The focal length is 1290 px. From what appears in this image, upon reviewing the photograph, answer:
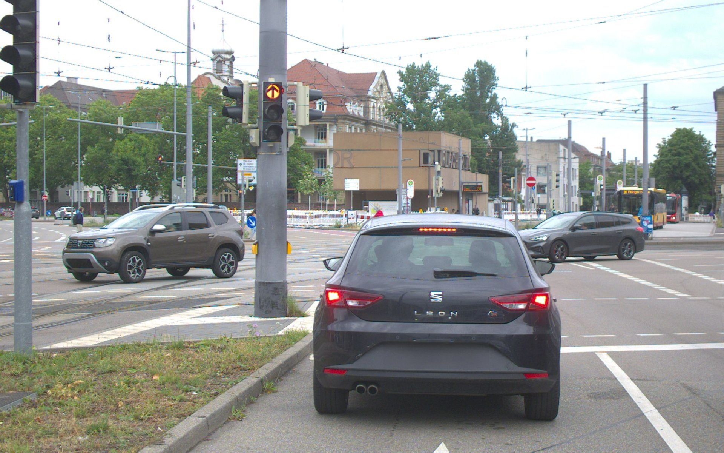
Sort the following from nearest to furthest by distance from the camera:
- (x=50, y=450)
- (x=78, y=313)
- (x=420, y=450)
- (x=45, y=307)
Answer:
(x=50, y=450)
(x=420, y=450)
(x=78, y=313)
(x=45, y=307)

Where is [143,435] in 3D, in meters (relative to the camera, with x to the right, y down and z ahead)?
(-1.31, 1.29, 7.84)

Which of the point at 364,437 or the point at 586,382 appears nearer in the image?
the point at 364,437

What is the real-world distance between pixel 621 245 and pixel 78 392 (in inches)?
1187

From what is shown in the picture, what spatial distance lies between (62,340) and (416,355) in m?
7.16

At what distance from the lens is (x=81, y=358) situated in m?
11.7

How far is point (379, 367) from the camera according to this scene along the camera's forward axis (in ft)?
28.0

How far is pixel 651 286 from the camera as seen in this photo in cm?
2656

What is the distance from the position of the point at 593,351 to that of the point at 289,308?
5017 mm

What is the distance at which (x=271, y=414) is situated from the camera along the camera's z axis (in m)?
9.24

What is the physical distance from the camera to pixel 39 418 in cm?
839

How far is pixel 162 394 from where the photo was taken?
9343 millimetres

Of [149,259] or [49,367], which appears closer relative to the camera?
[49,367]

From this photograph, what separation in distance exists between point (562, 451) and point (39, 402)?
369cm

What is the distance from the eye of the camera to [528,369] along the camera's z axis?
8.50 meters

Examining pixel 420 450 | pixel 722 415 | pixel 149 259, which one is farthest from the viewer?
pixel 149 259

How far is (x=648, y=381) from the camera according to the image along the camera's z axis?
11530 millimetres

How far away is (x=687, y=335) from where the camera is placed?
16.1 meters

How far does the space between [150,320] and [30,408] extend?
8.07m

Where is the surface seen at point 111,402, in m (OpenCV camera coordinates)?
(-1.75, 1.26, 9.09)

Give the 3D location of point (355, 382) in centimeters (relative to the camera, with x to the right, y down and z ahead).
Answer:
(-3, 106, 856)

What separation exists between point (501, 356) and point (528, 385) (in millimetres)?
263

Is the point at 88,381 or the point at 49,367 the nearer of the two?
the point at 88,381
